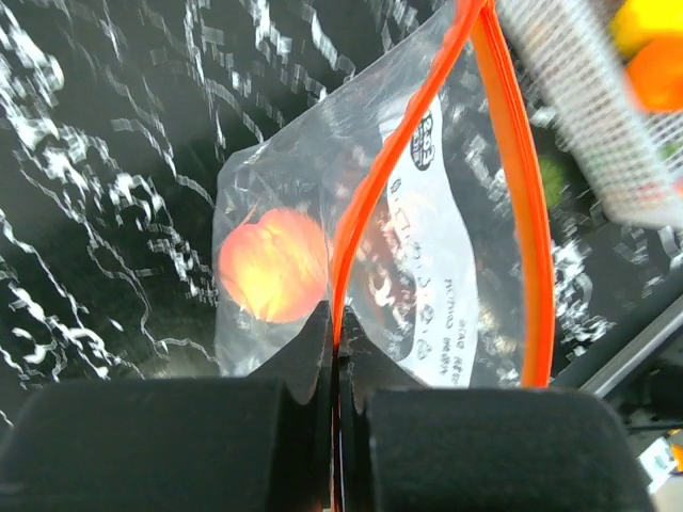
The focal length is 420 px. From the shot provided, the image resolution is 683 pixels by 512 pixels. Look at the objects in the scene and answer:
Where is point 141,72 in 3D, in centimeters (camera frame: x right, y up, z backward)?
(-17.5, 16.3, -35.8)

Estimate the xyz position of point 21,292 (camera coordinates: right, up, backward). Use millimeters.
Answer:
(-257, -26, -329)

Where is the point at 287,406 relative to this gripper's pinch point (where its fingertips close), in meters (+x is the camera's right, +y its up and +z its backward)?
(-0.004, 0.005, 0.108)

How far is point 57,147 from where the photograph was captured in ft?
1.117

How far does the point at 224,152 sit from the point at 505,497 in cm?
37.8

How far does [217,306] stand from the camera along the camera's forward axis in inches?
14.23

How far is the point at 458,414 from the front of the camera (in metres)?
0.033

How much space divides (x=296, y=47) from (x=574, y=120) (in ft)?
0.977

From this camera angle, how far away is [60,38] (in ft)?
1.134

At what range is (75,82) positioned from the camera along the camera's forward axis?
346mm

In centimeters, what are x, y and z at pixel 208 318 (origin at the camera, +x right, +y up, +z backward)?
(-11.6, -5.1, -35.9)

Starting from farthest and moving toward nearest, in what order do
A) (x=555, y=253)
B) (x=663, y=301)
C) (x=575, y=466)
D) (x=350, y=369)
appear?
(x=663, y=301), (x=555, y=253), (x=350, y=369), (x=575, y=466)

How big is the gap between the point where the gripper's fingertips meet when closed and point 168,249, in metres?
0.255

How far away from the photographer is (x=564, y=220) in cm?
44.5

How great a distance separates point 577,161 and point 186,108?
0.407 m

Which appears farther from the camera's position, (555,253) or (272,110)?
(555,253)

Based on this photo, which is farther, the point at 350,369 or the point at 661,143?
the point at 661,143

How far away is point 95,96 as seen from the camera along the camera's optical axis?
349 mm

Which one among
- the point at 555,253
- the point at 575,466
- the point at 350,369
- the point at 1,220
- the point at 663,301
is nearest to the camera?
the point at 575,466

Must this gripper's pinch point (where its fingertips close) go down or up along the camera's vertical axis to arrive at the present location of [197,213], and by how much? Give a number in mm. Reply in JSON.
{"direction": "up", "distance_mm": 59}

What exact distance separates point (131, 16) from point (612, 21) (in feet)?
1.625

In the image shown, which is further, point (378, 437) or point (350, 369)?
point (350, 369)

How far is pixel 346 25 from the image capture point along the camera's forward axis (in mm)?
402

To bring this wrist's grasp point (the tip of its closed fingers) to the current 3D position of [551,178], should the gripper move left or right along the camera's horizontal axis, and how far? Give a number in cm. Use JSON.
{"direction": "right", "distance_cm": 22.2}

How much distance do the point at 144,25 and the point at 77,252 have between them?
0.206 metres

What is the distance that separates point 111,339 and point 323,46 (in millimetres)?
326

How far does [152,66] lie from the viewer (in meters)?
0.360
